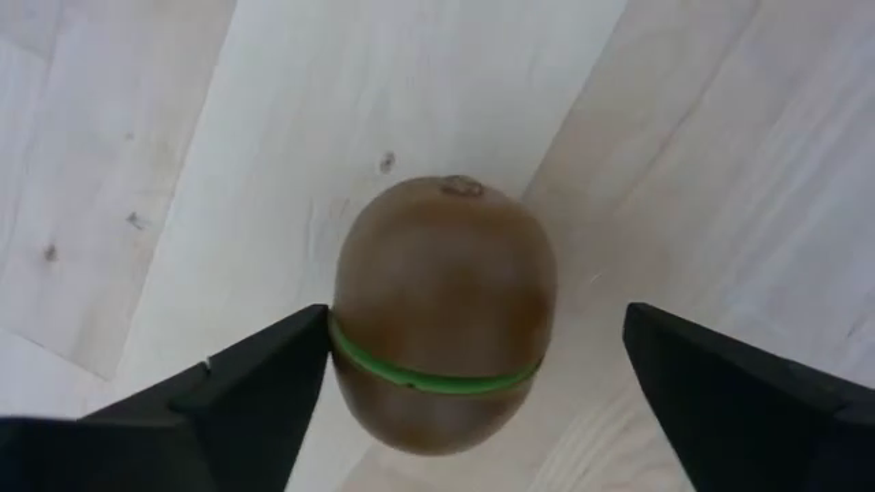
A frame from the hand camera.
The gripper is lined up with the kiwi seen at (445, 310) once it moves 0.9 centimeters left and 1.4 centimeters up.
